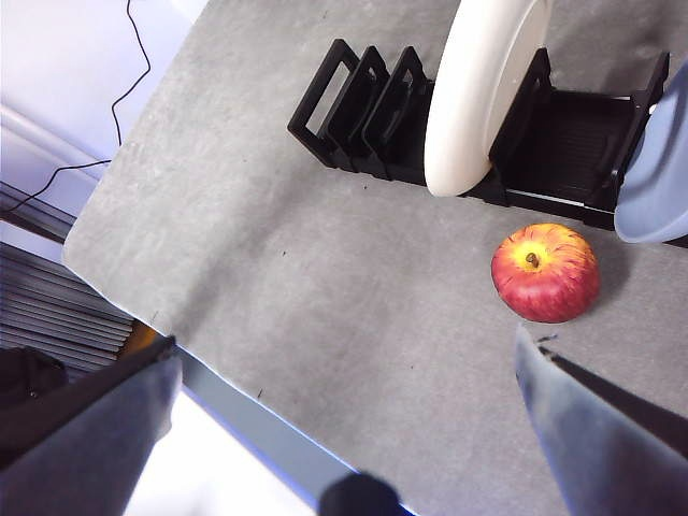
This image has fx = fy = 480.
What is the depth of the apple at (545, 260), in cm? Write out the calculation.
Actual span ≈ 7.2 cm
Edge pixels: (545, 223), (545, 323)
Apparent span = 323 - 223 = 100 px
Distance = focal length * actual span / apparent span = 480 * 7.2 / 100 = 34.6 cm
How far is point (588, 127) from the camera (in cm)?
42.4
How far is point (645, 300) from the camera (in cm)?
35.6
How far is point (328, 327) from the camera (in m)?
0.49
